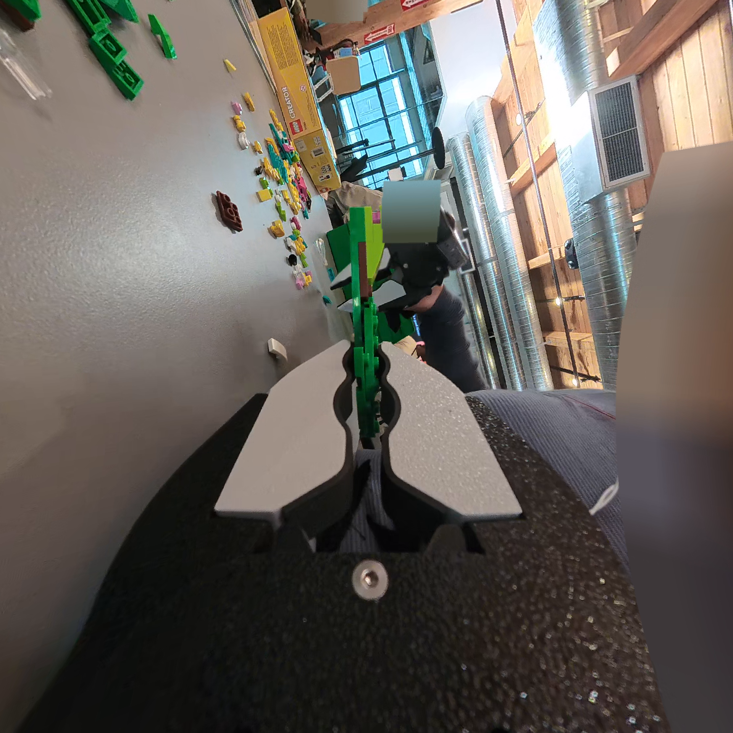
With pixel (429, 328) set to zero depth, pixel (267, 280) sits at -0.273 meters.
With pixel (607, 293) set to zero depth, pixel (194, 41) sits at -2.346 meters.
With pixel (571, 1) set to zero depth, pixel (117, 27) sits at -2.071 meters.
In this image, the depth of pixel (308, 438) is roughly 0.080 meters.
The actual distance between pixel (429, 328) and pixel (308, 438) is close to 0.431 meters.
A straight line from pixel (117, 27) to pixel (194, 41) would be 0.118 meters long.
